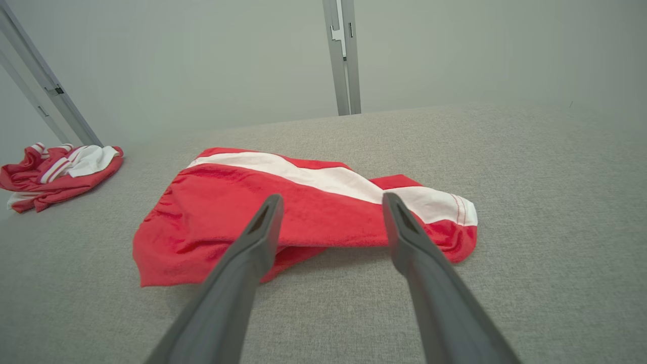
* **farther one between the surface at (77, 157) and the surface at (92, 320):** the surface at (77, 157)
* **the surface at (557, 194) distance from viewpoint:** 0.245 meters
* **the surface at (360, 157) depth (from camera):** 0.345 meters
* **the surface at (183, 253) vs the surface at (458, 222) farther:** the surface at (458, 222)
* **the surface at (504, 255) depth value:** 0.206 meters
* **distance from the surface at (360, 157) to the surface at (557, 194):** 0.215 meters
